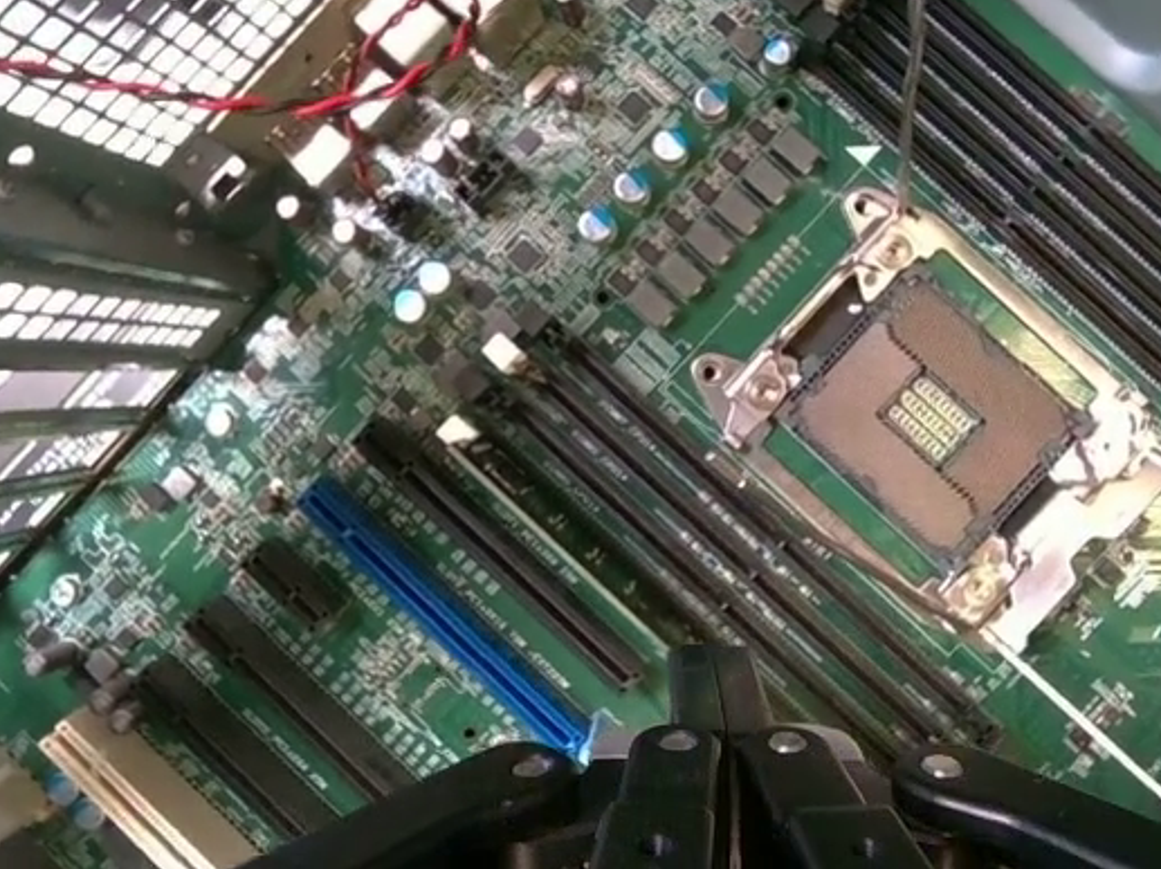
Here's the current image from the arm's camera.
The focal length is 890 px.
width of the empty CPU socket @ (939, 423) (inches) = 2.6
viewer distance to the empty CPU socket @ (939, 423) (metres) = 0.217
